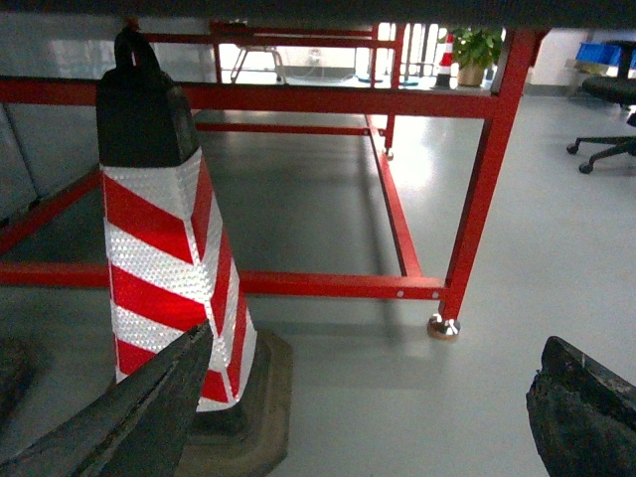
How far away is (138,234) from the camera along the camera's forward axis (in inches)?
20.62

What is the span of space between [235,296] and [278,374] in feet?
0.733

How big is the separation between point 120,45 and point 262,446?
0.642 metres

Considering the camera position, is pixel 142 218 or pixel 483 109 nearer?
pixel 142 218

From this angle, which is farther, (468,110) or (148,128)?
(468,110)

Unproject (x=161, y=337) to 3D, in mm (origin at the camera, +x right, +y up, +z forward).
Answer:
(-244, -136, 592)

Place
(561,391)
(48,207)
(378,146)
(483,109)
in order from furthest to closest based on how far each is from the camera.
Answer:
1. (378,146)
2. (48,207)
3. (483,109)
4. (561,391)

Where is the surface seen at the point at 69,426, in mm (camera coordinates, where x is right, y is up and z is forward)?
(-45, -32, 69)

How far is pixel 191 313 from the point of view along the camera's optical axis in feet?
1.894

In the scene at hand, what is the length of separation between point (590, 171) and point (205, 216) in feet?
6.771

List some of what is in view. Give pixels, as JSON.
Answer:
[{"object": "potted plant", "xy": [475, 50]}, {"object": "black office chair", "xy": [613, 90]}]

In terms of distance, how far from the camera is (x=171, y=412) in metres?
0.081

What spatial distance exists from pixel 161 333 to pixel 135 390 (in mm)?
563

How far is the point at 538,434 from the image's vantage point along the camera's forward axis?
10.0 centimetres

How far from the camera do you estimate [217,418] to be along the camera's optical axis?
0.671 m

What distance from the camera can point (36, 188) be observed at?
132.3 centimetres

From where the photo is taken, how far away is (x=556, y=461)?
89mm

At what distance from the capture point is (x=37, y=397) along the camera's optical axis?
30.75 inches
